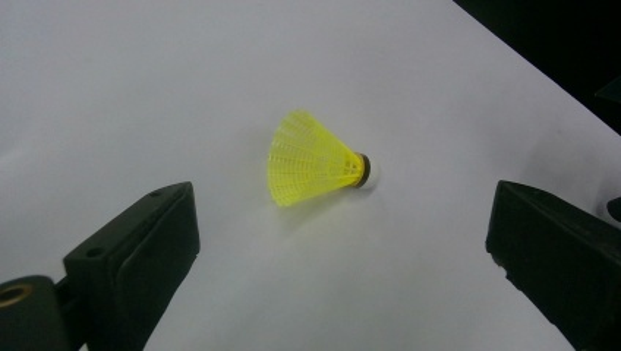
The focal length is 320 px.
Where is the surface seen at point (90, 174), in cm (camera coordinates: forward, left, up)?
(20.1, 14.1, 0.0)

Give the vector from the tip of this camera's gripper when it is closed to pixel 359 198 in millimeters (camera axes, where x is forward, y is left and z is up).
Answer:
(137, -29, -10)

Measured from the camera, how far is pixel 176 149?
0.226m

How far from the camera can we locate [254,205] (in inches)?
8.79

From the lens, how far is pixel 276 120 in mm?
261

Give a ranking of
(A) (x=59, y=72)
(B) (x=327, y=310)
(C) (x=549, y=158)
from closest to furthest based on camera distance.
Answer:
(B) (x=327, y=310) → (A) (x=59, y=72) → (C) (x=549, y=158)

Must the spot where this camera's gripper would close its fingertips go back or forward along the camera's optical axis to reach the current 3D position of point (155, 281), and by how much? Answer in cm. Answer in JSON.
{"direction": "back", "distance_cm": 4.2}

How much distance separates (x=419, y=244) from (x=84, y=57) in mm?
293

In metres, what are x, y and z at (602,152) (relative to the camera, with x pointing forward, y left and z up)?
(0.371, -0.343, 0.027)

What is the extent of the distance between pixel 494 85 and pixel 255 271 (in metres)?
0.348

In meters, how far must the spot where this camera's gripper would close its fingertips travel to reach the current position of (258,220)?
0.117

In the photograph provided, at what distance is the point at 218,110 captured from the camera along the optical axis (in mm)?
251

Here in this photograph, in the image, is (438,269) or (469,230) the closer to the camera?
(438,269)

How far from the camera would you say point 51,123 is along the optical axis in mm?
209

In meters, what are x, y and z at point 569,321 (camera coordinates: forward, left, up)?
(0.068, -0.056, -0.031)

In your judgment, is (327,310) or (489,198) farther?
(489,198)

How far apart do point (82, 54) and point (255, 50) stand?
135mm

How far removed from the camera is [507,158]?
0.322 metres

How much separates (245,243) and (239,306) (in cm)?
3.9

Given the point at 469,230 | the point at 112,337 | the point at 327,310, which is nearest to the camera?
the point at 112,337

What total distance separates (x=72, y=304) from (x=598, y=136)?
20.30 inches

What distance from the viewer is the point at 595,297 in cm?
6.3

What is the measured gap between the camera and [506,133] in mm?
339

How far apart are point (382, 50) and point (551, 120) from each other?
8.65 inches

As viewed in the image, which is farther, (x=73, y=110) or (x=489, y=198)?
(x=489, y=198)

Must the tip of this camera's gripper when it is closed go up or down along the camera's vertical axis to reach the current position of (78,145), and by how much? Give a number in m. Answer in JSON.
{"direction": "up", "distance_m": 0.027}

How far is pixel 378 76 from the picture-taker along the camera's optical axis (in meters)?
0.323
